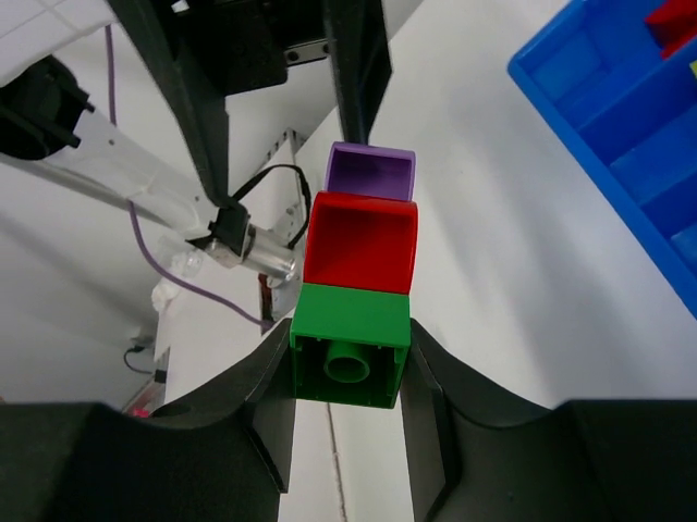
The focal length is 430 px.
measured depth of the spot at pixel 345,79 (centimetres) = 18.3
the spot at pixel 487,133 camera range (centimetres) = 46.7
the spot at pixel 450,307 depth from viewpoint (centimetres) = 42.7
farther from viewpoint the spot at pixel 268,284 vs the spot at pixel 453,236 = spot at pixel 268,284
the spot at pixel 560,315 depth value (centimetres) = 34.0
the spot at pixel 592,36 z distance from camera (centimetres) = 34.1
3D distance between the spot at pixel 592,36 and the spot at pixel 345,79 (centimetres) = 27.3
